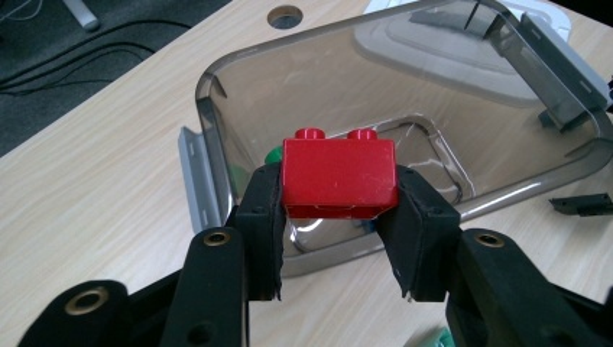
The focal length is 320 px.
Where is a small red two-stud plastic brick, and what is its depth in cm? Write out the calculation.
Location: (337, 169)
Opposite edges: (282, 174), (395, 174)
Size in pixels = 395 - 282 = 113 px
True size ≈ 3.3 cm
Depth = focal length × true size / size in pixels = 320 × 3.3 / 113 = 9.3 cm
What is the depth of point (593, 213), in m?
0.27
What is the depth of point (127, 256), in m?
0.30
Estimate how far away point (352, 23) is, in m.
0.23
